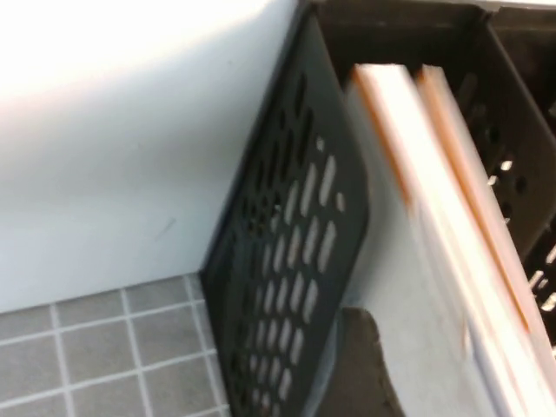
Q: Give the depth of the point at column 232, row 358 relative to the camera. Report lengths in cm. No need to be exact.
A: ~40 cm.
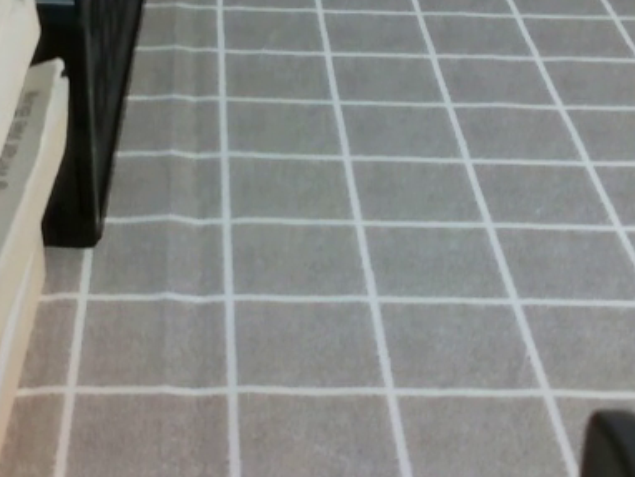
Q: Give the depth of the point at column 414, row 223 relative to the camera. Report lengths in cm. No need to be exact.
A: ~37 cm.
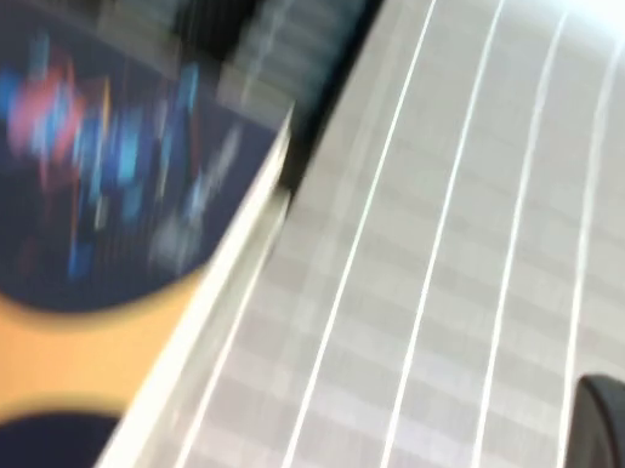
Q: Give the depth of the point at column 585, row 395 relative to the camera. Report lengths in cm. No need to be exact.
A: ~11 cm.
